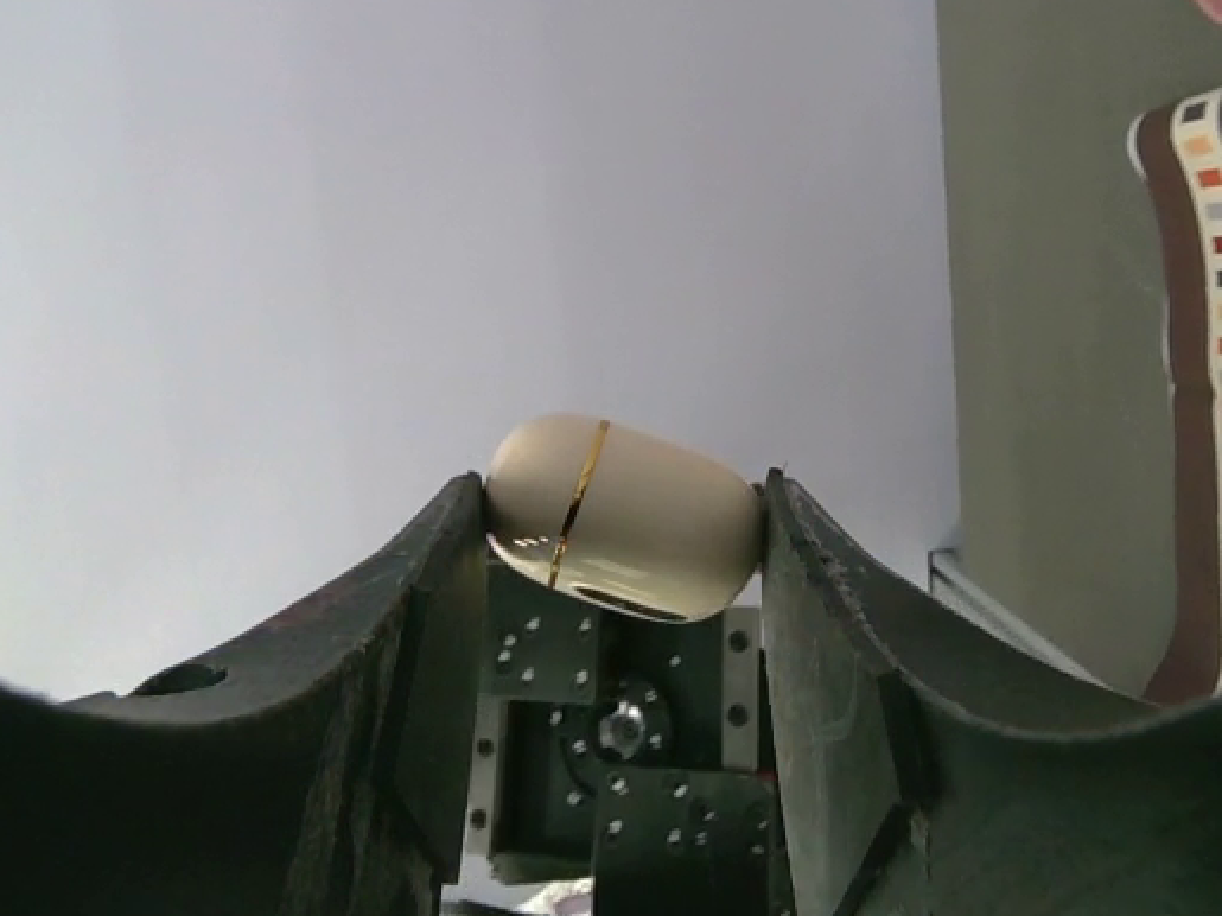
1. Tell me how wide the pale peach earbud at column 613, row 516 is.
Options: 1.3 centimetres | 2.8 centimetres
2.8 centimetres
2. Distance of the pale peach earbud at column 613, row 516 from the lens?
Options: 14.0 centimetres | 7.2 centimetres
14.0 centimetres
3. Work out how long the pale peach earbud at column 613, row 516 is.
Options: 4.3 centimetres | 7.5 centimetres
4.3 centimetres
